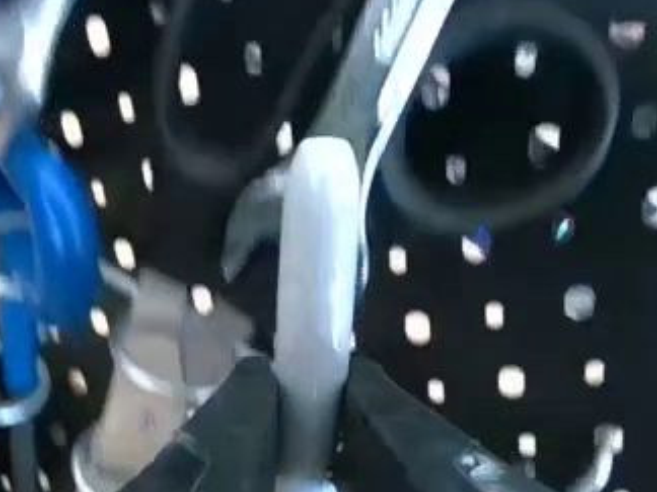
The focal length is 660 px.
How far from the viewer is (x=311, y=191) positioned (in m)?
0.085

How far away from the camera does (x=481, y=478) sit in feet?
0.218

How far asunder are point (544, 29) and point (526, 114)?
17 millimetres

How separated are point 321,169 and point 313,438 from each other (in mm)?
39

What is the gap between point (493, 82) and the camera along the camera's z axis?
0.141 metres

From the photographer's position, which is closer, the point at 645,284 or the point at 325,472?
the point at 325,472

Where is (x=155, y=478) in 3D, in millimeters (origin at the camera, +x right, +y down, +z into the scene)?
(-17, 23, 63)

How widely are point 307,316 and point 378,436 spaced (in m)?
0.019

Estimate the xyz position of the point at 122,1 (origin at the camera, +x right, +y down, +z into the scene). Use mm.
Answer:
(-45, -53, 140)

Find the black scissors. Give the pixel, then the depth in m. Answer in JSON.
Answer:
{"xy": [256, 51], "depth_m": 0.138}

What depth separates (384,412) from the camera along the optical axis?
8.2cm

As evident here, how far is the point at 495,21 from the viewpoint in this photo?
13.7 centimetres

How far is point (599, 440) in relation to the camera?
0.538ft

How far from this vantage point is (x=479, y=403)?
0.552 feet

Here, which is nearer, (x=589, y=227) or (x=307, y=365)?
(x=307, y=365)

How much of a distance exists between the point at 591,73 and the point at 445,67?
2.8 cm

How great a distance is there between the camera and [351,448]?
8.9 cm
